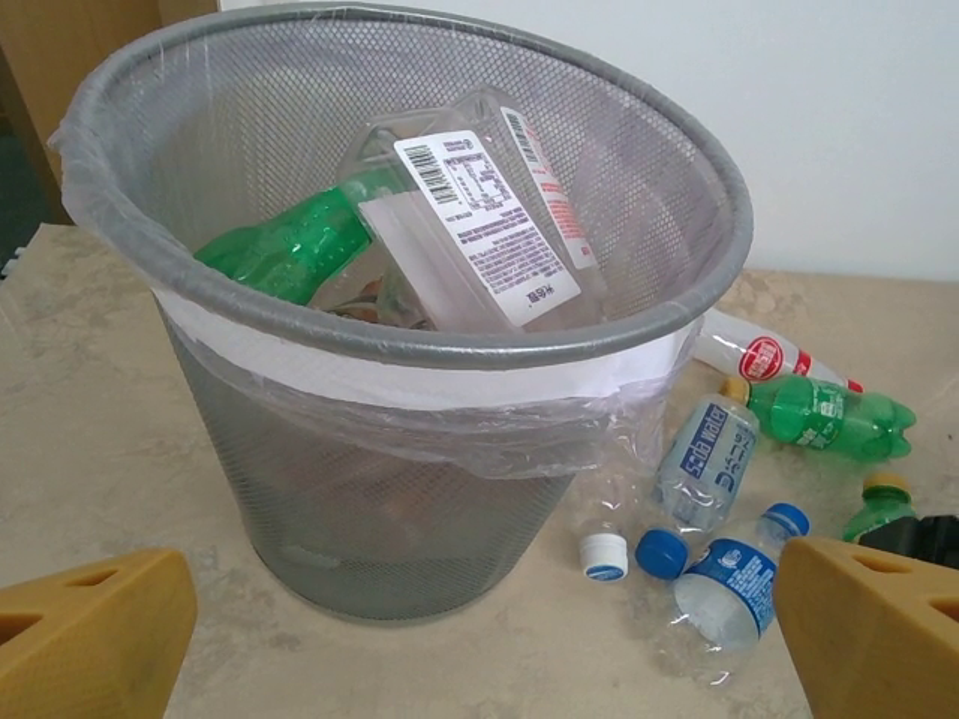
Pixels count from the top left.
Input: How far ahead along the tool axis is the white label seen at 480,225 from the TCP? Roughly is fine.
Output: 18 centimetres
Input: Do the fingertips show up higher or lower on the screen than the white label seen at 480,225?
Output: Lower
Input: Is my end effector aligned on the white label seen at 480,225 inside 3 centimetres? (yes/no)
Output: Yes
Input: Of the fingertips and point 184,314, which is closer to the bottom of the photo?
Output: The fingertips
